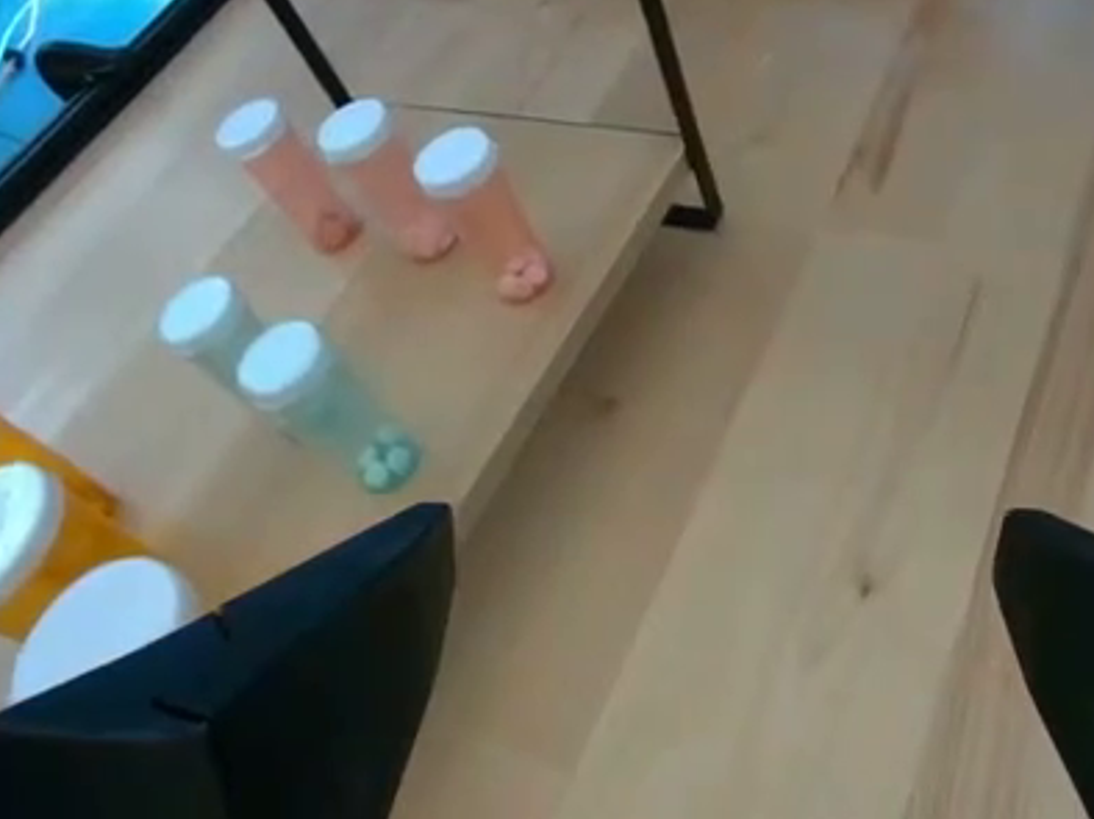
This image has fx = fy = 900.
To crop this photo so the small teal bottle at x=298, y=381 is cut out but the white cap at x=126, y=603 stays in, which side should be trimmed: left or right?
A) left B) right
B
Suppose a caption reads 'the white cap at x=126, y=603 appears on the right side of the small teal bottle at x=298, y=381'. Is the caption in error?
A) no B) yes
B
